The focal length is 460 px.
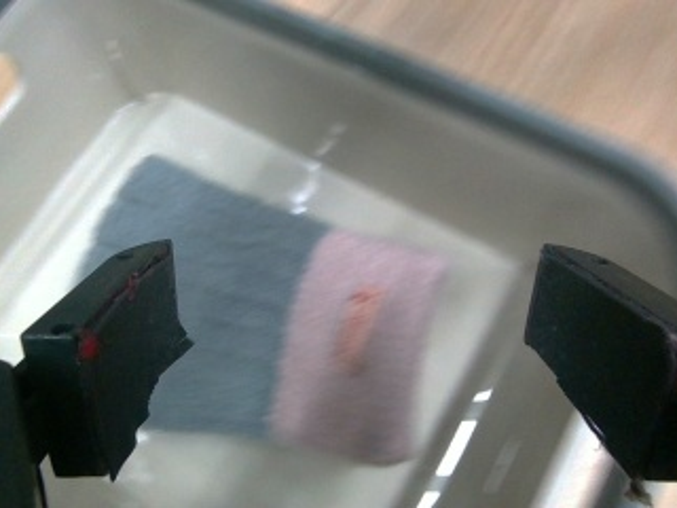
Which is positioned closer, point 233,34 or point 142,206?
point 233,34

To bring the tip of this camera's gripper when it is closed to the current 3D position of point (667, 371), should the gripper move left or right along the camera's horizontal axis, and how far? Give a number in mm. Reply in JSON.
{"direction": "right", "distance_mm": 42}

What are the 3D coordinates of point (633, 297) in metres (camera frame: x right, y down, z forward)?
(0.047, 0.007, 0.076)

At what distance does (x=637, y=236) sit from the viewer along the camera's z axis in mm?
137

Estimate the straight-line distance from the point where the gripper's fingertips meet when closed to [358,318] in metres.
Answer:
0.051

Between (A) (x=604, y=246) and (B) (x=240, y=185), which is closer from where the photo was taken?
(A) (x=604, y=246)

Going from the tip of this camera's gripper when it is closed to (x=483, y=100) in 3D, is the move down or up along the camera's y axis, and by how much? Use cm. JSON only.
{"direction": "up", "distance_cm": 5.2}

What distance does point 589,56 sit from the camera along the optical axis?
0.800 ft

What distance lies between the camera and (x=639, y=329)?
0.071 metres

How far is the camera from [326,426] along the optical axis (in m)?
0.151

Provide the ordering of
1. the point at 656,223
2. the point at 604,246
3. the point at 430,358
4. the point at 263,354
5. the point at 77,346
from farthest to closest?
the point at 430,358
the point at 263,354
the point at 604,246
the point at 656,223
the point at 77,346

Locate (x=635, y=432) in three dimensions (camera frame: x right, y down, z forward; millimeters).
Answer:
(45, 27, 72)

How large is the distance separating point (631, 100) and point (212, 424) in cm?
24.7

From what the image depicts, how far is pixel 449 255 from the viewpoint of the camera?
21.1cm

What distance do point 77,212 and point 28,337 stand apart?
196mm

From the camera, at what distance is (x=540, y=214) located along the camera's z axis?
0.169 metres

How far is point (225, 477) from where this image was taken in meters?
0.189

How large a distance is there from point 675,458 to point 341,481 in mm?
140

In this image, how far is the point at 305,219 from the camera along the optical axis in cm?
20.1

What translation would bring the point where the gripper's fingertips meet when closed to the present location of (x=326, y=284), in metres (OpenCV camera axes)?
(-0.008, 0.005, 0.055)

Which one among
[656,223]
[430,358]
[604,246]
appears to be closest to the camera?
[656,223]

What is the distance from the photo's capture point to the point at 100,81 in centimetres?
22.6

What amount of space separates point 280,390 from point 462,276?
9.6 centimetres

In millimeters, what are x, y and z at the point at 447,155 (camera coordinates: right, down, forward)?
(39, -35, 168)

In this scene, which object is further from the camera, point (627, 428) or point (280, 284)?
point (280, 284)

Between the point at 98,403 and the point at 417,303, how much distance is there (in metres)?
0.113

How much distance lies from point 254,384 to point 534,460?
0.330 feet
